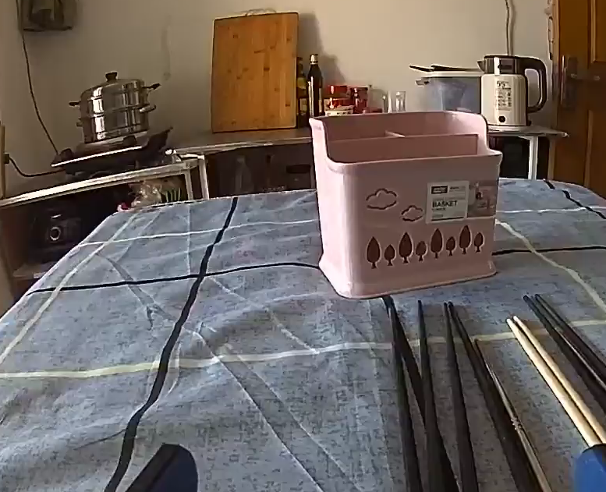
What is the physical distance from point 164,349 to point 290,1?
1.622 m

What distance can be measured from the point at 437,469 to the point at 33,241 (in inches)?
63.99

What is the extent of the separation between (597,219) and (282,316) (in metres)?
0.441

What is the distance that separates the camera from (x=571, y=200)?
620mm

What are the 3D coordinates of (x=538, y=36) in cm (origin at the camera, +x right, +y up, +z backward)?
(89.7, 88.3, -163.9)

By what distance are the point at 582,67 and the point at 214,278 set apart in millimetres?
1489

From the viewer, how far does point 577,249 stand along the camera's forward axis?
0.436 metres

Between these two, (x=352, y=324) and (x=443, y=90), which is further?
(x=443, y=90)

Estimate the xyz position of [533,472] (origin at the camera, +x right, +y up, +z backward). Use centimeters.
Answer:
(10.4, -10.3, -18.4)

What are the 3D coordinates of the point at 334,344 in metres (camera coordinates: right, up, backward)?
(0.020, -0.065, -0.313)

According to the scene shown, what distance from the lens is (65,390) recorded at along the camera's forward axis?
29.0 cm

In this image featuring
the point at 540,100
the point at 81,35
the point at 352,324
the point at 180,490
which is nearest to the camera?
the point at 180,490

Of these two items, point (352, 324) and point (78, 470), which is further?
point (352, 324)

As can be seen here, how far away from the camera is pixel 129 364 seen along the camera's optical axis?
312 millimetres

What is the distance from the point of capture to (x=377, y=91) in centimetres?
171.8

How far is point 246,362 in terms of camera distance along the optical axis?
0.304 metres

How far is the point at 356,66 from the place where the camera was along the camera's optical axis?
1692 mm

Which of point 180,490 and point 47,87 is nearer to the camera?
point 180,490

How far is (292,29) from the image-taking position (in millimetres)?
1602

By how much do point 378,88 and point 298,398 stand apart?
64.01 inches

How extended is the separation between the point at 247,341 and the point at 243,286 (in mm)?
99

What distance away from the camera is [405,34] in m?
1.652

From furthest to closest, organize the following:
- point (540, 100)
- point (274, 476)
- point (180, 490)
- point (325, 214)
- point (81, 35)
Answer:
point (81, 35) > point (540, 100) > point (325, 214) > point (274, 476) > point (180, 490)
